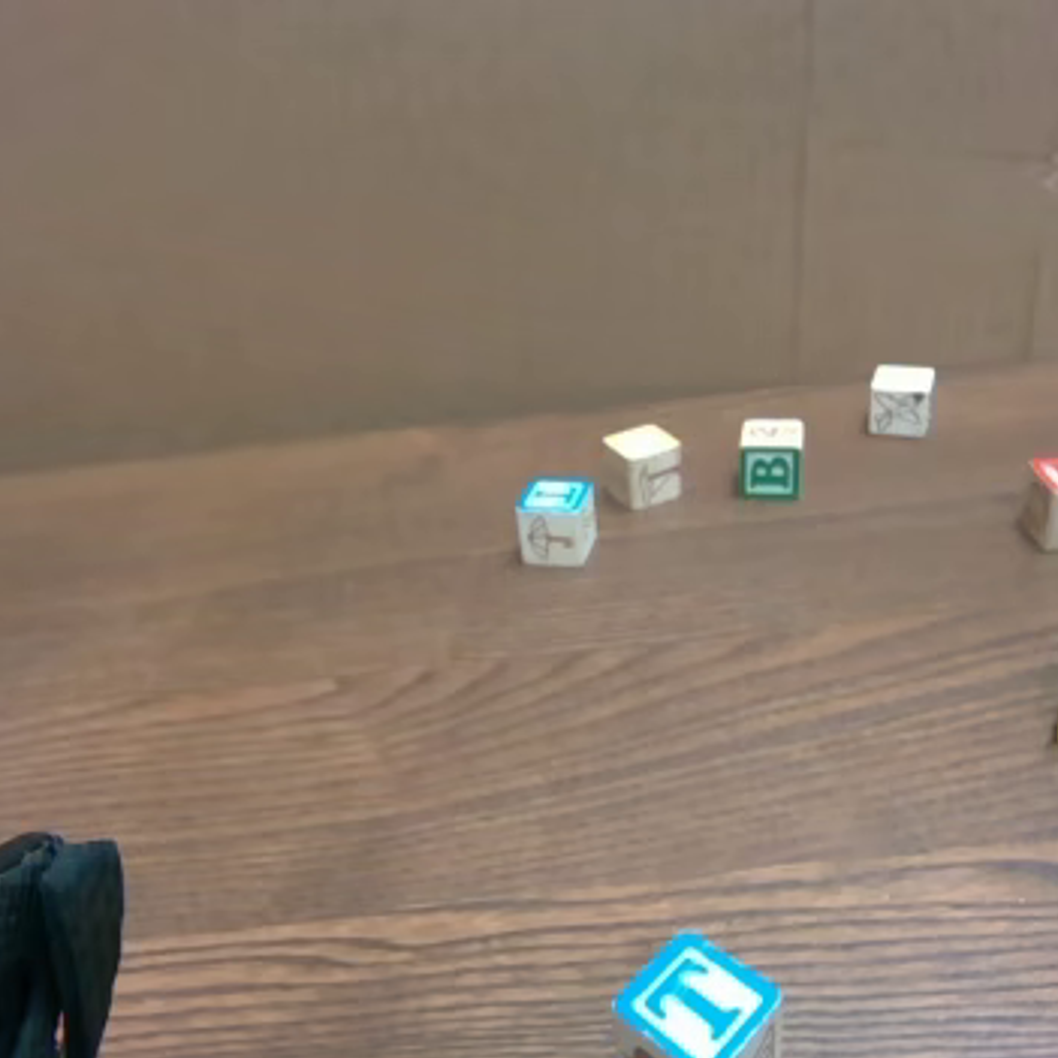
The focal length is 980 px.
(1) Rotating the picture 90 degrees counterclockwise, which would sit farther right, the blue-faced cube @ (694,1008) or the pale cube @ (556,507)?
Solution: the blue-faced cube
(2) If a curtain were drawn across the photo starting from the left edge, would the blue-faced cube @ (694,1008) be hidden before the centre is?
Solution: no
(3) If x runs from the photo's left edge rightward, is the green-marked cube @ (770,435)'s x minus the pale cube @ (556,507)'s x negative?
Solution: no
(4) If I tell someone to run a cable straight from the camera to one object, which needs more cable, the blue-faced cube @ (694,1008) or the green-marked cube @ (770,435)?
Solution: the green-marked cube
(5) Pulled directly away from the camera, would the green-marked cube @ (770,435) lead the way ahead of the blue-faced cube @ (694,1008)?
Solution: yes
